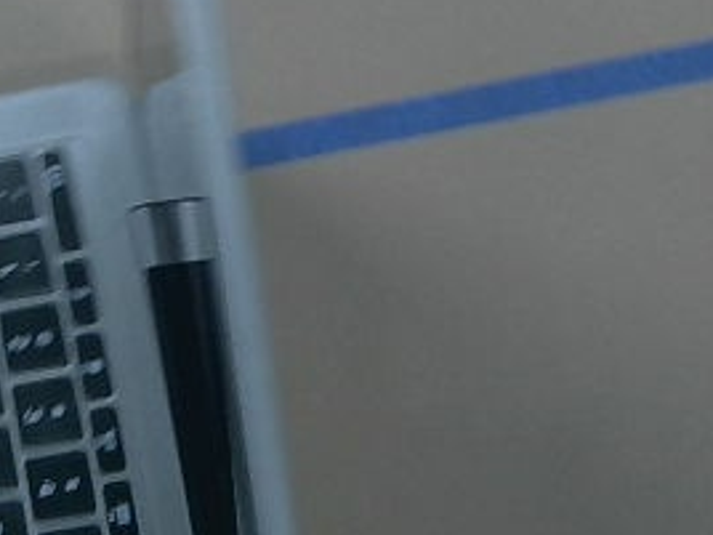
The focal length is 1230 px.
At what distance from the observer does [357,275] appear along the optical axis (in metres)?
0.319

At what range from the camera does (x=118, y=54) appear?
0.317m

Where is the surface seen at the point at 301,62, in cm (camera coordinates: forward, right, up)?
(31.8, -1.4, 5.3)

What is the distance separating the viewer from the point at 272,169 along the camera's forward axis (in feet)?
1.044

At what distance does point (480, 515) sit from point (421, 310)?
55 mm

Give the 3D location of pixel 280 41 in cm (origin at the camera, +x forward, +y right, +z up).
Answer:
(31.8, -2.0, 5.8)

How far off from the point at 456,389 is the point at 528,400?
1.8cm

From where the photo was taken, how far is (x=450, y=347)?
12.60 inches

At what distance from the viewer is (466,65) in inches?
12.58

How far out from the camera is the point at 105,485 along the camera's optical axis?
300 mm

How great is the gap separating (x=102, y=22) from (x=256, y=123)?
0.048m

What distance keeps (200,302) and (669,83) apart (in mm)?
146

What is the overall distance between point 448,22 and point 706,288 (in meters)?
0.093

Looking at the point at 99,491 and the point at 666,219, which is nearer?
the point at 99,491

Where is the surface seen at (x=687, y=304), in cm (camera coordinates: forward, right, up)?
(32.1, 8.3, -0.9)

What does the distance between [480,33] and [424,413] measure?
0.098 metres

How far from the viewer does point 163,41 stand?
0.317 m

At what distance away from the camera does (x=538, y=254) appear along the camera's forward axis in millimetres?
320

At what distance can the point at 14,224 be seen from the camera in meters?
0.303

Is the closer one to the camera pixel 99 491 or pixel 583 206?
pixel 99 491
